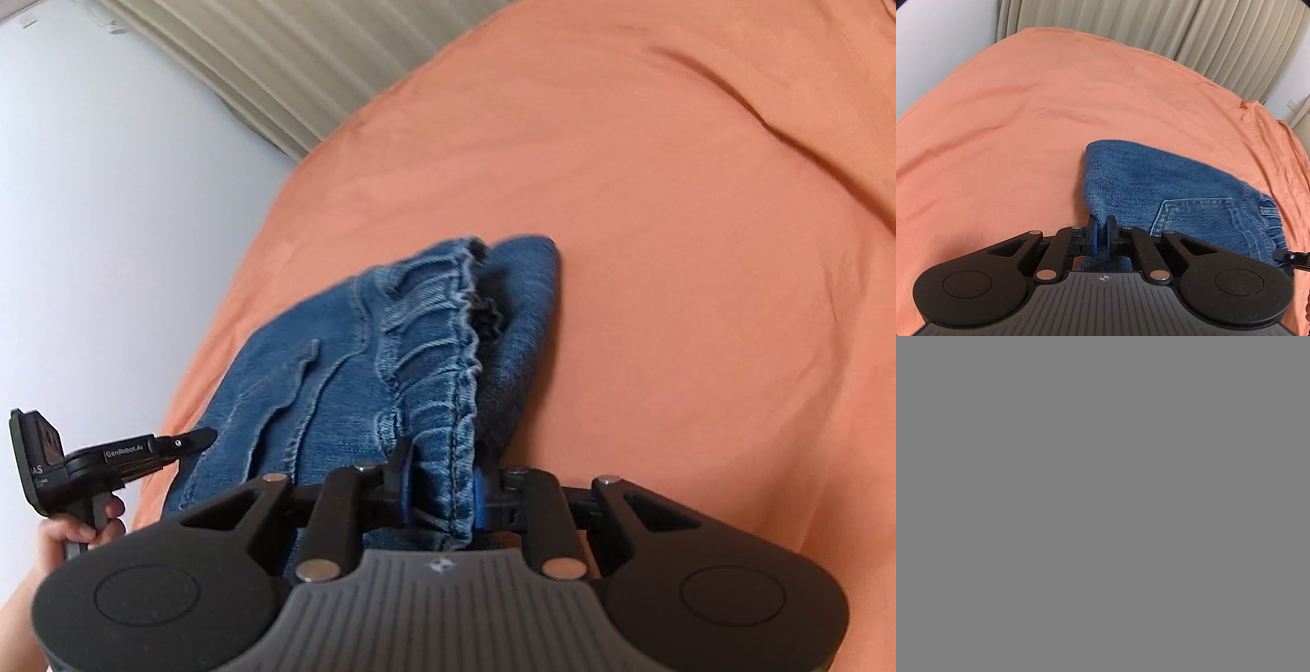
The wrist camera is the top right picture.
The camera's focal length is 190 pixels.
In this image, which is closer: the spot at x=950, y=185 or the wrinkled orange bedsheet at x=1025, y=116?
The spot at x=950, y=185
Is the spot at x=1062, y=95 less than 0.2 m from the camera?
No
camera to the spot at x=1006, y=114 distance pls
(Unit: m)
About 0.233 m
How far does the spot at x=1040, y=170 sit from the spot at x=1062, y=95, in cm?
About 16.0 cm
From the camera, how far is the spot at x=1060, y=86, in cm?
About 31.7 cm
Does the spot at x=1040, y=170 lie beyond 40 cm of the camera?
No
